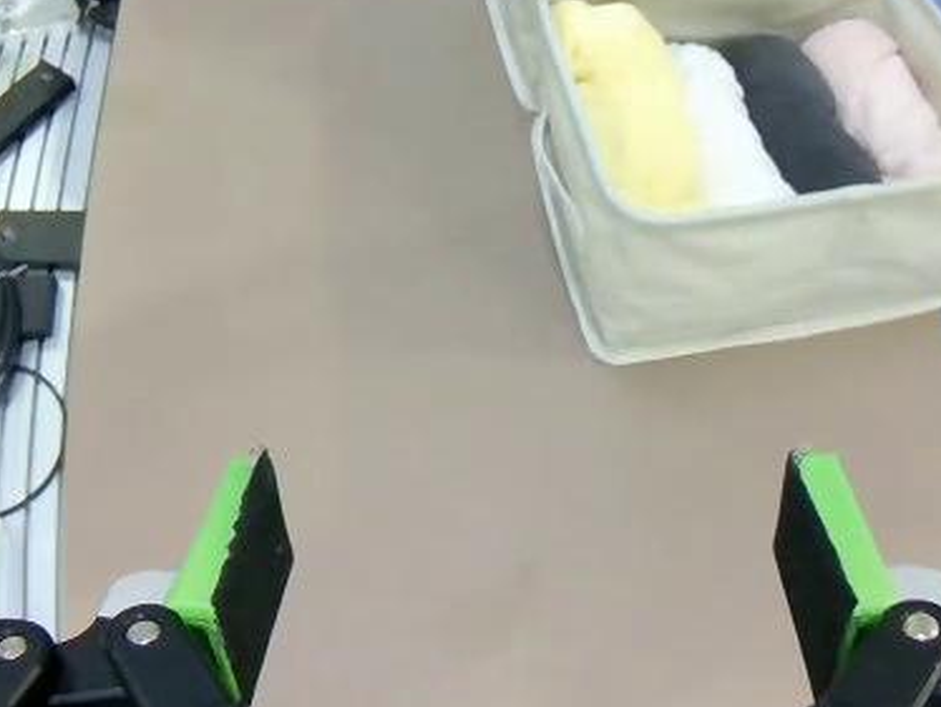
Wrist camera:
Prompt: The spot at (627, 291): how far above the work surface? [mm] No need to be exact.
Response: 75 mm.

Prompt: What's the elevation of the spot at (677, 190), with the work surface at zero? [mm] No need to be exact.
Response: 97 mm.

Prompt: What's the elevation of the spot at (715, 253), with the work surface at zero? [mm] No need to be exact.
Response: 114 mm.

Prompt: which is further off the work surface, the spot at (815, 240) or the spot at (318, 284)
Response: The spot at (815, 240).

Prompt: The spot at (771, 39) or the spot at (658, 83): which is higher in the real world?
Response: The spot at (658, 83).

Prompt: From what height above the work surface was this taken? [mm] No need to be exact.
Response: 512 mm.

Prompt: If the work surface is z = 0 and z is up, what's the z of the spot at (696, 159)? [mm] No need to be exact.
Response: 96 mm.

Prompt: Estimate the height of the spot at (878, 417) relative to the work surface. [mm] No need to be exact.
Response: 0 mm.

